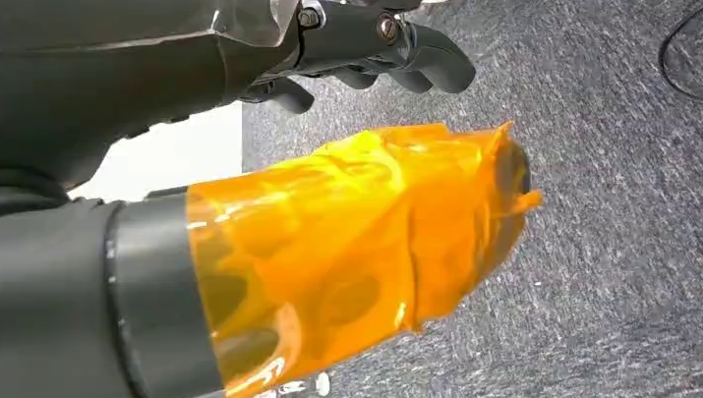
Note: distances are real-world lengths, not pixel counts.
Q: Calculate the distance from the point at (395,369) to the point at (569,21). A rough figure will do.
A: I get 49 cm.
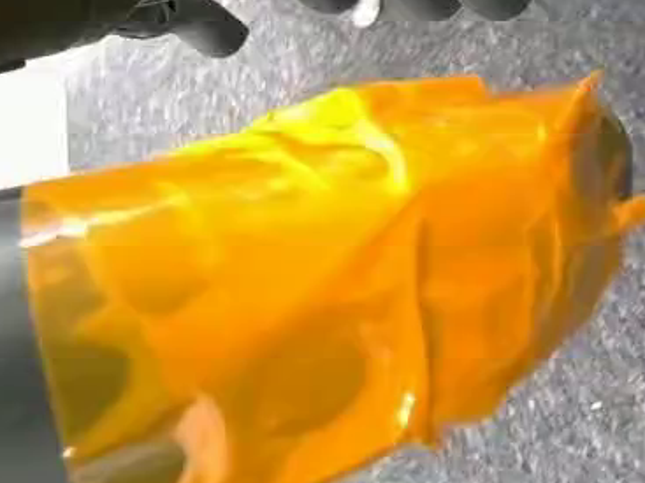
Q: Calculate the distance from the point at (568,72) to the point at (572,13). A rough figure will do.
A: I get 4 cm.
